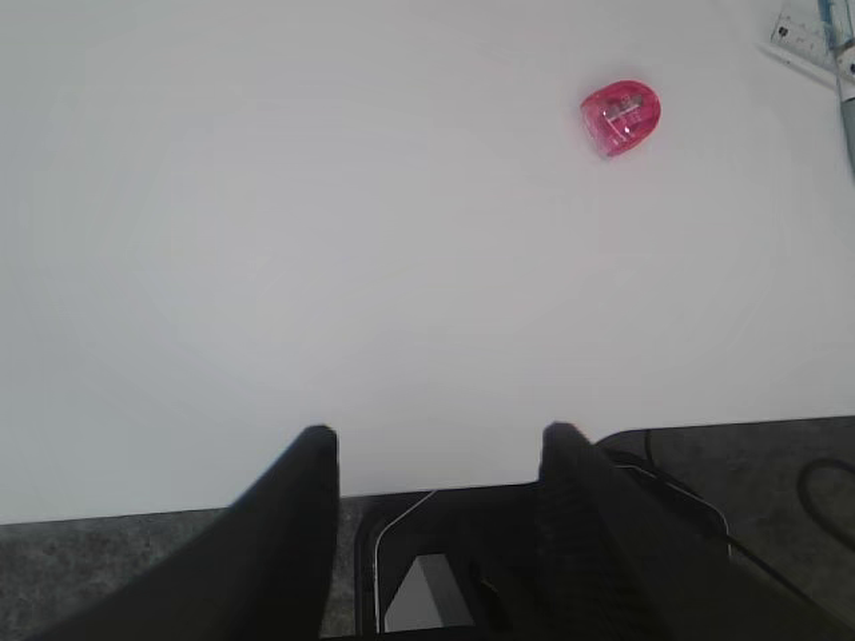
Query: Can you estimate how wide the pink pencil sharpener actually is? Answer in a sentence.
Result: In reality, the pink pencil sharpener is 1.6 inches wide.
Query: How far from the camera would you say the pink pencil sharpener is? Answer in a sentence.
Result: Along the camera's viewing axis, the pink pencil sharpener is 14.5 inches out.
